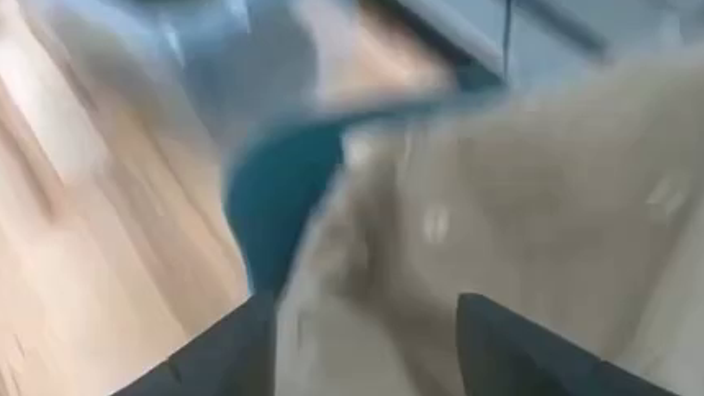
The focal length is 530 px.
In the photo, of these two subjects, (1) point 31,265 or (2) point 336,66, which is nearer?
(1) point 31,265

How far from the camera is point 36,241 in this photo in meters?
0.353

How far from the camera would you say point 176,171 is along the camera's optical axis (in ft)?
1.249

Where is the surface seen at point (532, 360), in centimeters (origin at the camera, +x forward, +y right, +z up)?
(7.6, 2.6, -2.3)

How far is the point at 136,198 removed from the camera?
0.369 m

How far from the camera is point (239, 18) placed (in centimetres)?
26.8

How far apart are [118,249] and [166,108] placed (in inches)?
4.29

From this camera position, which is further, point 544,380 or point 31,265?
point 31,265

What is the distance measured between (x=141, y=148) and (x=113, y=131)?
0.098 ft

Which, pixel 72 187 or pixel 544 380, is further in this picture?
pixel 72 187

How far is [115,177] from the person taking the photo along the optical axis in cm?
37.9

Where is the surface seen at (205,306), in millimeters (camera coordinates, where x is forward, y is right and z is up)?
(328, -93, -69)

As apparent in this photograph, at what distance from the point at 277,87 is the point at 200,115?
3.01 inches

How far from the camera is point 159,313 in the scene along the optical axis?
0.326 meters

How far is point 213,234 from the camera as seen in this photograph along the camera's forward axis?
35.4cm

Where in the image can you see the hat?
(539, 257)

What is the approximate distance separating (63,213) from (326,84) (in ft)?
0.711

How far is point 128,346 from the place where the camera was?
0.315m
